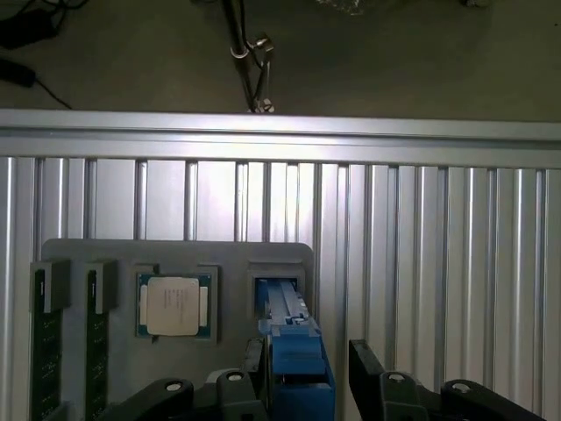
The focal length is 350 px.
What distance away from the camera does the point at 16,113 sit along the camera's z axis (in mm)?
265

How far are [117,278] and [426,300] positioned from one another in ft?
0.779

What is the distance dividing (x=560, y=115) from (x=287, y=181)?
127.7 cm

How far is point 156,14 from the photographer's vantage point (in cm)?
110.2

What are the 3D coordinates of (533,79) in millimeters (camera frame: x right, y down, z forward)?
(832, -444, 1120)

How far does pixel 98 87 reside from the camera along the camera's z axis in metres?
1.089

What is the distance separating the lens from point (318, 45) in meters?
1.100

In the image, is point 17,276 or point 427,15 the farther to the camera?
point 427,15

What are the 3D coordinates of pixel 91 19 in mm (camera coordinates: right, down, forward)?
(-605, -626, 1095)

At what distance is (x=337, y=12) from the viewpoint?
1106 millimetres

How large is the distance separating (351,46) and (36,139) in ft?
3.457

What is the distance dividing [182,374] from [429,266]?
0.678 feet

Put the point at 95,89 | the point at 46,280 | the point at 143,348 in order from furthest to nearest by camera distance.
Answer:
the point at 95,89 > the point at 143,348 > the point at 46,280

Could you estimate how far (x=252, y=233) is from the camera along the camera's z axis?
0.269 m

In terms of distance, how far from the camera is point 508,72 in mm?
1119

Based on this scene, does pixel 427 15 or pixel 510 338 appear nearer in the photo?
pixel 510 338

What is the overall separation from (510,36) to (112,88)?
4.293 ft

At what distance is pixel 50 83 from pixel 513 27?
1.517 meters

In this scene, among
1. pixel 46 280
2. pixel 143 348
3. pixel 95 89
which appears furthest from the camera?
pixel 95 89

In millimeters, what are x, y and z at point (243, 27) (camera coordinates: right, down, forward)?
(-39, -201, 368)

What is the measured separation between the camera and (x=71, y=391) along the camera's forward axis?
0.253 m

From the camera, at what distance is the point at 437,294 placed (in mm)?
272
